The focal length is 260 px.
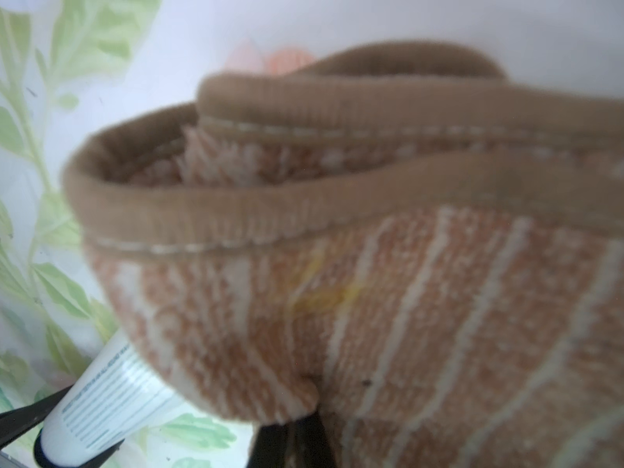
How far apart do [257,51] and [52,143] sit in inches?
3.62

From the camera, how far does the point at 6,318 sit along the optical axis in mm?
144

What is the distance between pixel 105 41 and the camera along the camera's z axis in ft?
0.261

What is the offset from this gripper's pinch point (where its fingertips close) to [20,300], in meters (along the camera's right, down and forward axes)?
(-0.158, -0.018, 0.040)

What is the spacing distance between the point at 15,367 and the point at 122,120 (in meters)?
0.199

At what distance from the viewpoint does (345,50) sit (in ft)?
0.217

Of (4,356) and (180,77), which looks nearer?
(180,77)

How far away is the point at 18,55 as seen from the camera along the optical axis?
0.287ft

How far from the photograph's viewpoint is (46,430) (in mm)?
114

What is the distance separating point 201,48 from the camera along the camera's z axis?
7.4 cm

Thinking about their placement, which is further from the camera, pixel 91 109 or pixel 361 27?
pixel 91 109

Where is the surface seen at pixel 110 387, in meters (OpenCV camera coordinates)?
(-0.082, 0.058, 0.099)

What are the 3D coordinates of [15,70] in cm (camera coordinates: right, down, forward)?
(-11.0, -5.7, 9.0)

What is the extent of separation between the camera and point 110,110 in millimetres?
87

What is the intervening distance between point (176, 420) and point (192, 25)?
166 millimetres

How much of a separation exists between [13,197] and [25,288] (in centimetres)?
5.1

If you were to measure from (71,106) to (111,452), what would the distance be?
0.545 feet

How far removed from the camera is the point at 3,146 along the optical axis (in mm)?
102

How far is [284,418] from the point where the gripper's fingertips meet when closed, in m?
0.027

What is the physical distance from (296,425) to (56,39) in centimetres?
13.9

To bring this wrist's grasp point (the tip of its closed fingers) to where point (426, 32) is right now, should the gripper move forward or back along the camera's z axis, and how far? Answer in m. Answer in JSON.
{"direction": "back", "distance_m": 0.031}

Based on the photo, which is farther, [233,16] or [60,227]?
[60,227]

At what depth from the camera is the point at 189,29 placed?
0.074m

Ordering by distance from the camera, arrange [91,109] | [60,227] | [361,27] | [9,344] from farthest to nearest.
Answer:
[9,344], [60,227], [91,109], [361,27]

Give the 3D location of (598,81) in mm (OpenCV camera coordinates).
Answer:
(58, -29, 59)

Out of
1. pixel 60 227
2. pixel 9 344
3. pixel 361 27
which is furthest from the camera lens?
pixel 9 344

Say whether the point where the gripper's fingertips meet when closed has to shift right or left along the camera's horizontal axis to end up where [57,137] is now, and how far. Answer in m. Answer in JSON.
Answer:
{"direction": "left", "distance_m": 0.091}
